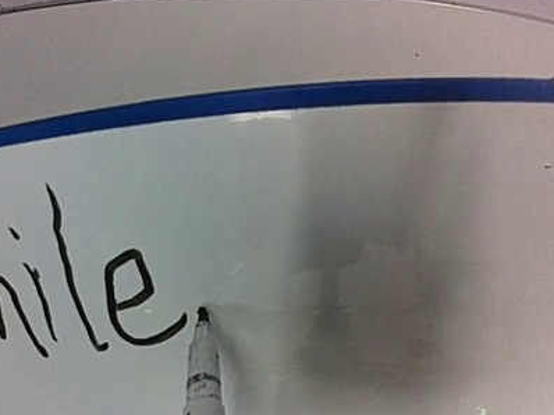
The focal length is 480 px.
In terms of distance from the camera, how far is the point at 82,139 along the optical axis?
12.1 centimetres

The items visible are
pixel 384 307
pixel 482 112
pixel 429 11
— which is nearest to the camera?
pixel 482 112

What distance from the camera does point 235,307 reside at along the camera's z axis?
0.446ft

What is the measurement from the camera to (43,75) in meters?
0.489

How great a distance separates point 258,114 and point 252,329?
6.3 centimetres

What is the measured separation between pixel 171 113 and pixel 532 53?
0.432 m

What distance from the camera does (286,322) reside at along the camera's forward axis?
0.447 ft

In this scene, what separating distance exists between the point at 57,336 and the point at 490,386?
5.77 inches

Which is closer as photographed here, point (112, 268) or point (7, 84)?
point (112, 268)

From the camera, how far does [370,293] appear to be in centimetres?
13.0

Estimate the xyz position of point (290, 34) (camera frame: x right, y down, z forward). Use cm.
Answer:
(1.7, -17.4, 46.3)

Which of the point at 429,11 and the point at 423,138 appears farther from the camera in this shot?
the point at 429,11

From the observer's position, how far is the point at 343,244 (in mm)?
125

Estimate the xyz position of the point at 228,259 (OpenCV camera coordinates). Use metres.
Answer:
(-0.013, 0.014, 0.131)

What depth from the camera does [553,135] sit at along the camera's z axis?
0.108 meters

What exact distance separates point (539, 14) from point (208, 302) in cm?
53.3

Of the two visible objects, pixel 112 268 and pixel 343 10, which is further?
pixel 343 10

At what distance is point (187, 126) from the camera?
0.385 feet

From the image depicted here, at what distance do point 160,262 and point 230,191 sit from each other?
1.20 inches

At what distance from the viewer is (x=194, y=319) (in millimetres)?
139

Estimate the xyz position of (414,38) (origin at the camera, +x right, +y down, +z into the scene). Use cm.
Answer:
(13.7, -16.5, 44.1)

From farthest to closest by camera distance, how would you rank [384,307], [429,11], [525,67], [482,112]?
[429,11]
[525,67]
[384,307]
[482,112]
